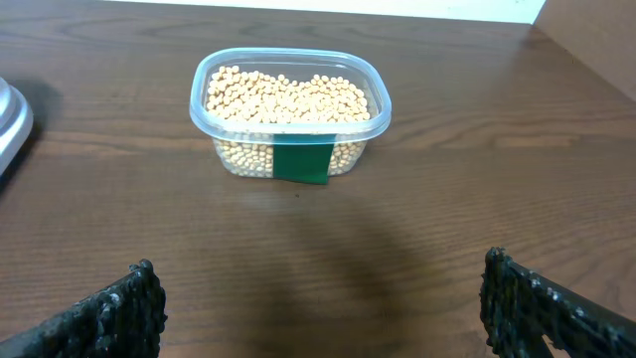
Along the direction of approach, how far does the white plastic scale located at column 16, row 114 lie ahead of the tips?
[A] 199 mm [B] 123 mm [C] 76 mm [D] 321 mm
A
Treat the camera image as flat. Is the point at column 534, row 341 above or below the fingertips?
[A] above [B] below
B
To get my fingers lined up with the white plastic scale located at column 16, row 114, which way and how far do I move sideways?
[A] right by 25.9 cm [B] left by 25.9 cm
B
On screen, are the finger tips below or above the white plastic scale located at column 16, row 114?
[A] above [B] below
B
